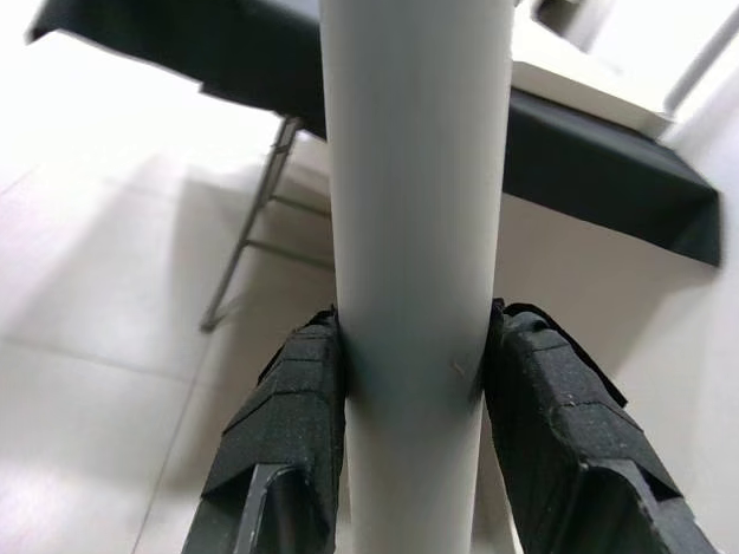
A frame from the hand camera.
1. Let me know the depth of the leg at (412, 173).
7 centimeters.
2. From the camera's point of view, is the spot at (393, 102) more than 9 centimeters away?
No.
3. Along the viewing direction, how far away is the spot at (85, 385)?
84 centimeters.
4. Tell me the distance from the camera to the spot at (151, 404).
86 centimeters.
5. What is the Euclidean distance between the leg at (412, 173) and the spot at (23, 299)?
105 centimeters.
6. What distance separates the spot at (393, 102) from the spot at (329, 364)?
4 centimeters.
7. Which is the more distant of the spot at (293, 450) and the spot at (329, 364)?
The spot at (329, 364).
8. Is the spot at (403, 366) at less than 5.7 centimeters from the camera?
No.
